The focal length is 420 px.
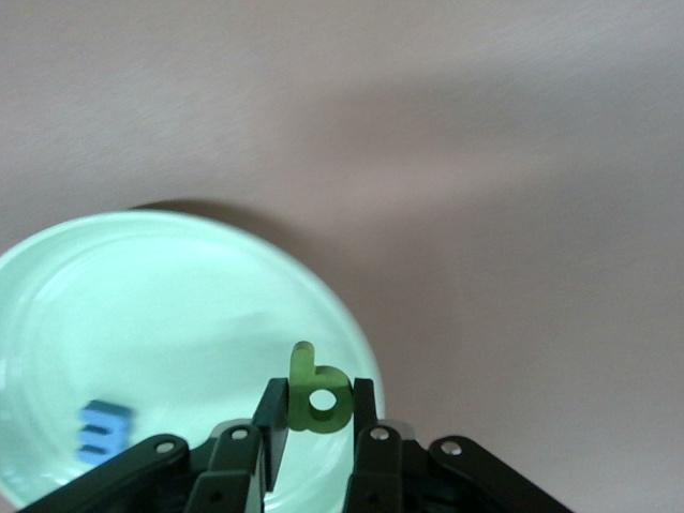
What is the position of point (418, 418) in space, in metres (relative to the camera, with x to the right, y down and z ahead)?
(0.043, 0.091, 0.231)

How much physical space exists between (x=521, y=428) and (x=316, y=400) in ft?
0.455

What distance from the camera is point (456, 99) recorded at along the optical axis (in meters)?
0.181

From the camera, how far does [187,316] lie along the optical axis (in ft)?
0.676

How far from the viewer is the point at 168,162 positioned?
0.187 meters

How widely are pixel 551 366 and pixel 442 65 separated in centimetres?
16.4

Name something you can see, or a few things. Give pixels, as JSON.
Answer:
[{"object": "green p-like letter", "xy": [317, 397]}]

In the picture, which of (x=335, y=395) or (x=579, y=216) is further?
(x=579, y=216)

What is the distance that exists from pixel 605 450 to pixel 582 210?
5.85 inches

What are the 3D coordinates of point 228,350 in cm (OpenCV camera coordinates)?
(-5.8, 4.8, 21.2)

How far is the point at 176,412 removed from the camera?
22.3 centimetres

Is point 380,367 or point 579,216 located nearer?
point 579,216

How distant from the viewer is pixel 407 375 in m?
0.222

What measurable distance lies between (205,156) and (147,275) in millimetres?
64

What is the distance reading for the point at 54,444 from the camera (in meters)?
0.224

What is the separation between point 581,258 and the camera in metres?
0.204

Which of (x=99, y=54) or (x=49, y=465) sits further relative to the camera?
(x=49, y=465)

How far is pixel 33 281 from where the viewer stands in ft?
0.625
